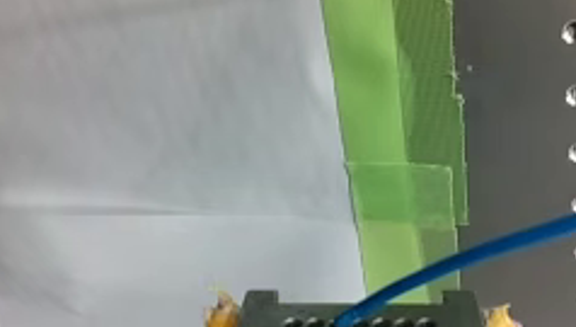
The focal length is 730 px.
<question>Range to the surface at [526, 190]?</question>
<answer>0.246 m.</answer>
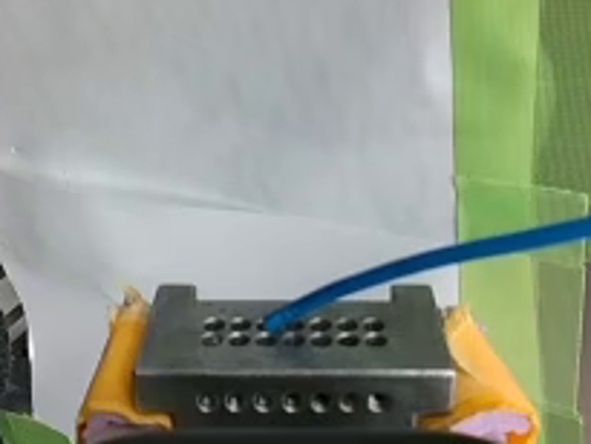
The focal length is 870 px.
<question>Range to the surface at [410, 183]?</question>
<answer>0.278 m.</answer>
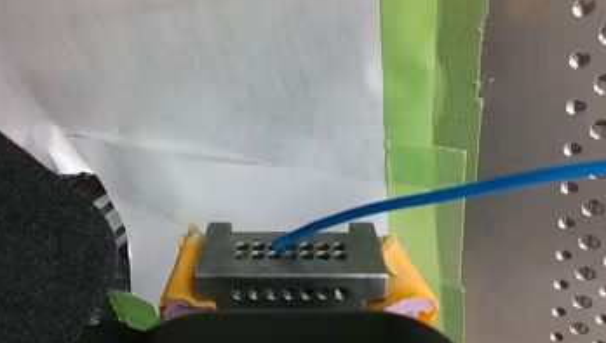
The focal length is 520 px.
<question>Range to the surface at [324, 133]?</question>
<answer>0.282 m.</answer>
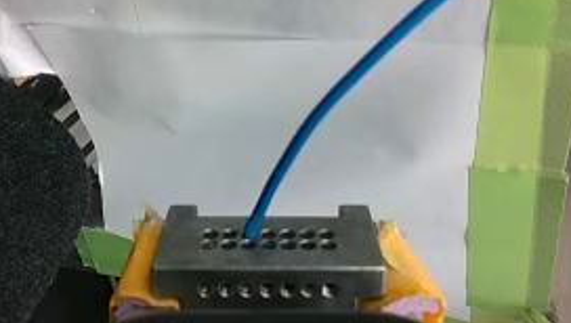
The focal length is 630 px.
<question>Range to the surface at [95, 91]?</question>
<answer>0.405 m.</answer>
